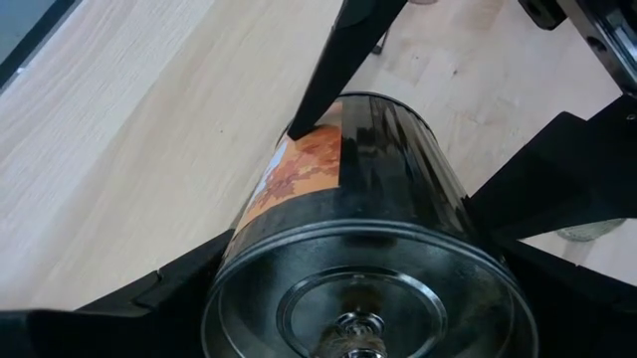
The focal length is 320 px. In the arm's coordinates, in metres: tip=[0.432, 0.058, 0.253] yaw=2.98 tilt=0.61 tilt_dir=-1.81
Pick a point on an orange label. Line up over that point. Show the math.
Orange label: pixel (298, 170)
Going straight down, the gripper lands at: (350, 238)
Offset right in the image ≈ -0.018 m
Offset up in the image ≈ 0.015 m
Image right, in the arm's axes = (cos(yaw), sin(yaw)) = (cos(2.98), sin(2.98)) = (-0.987, 0.161)
Image up, in the arm's axes = (-sin(yaw), cos(yaw)) = (-0.161, -0.987)
Move = offset right × image right + offset up × image up = -0.018 × (-0.987, 0.161) + 0.015 × (-0.161, -0.987) = (0.015, -0.018) m
Goal = tip + move = (0.432, 0.058) + (0.015, -0.018) = (0.447, 0.040) m
Length of the move = √(0.015² + (-0.018)²) = 0.023 m
Lined up already (within 0.02 m)? 0.023 ≥ 0.02, so no
